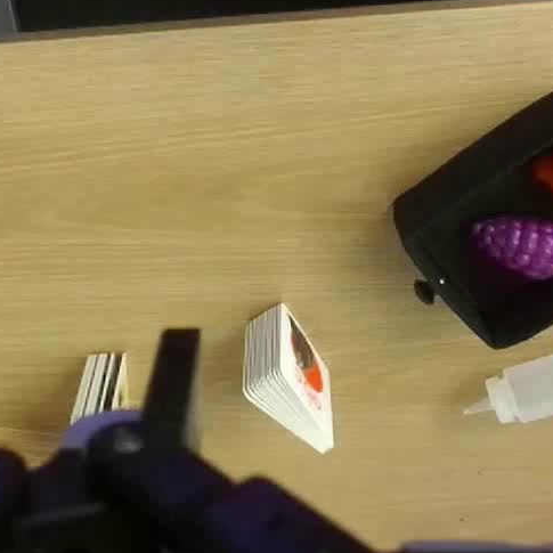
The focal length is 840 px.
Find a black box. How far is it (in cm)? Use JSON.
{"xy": [482, 186], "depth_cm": 60.8}
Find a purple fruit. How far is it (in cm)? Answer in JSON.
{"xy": [528, 243], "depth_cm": 66.3}
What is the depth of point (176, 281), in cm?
73.1
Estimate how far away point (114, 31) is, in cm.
61.7
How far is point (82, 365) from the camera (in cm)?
78.0
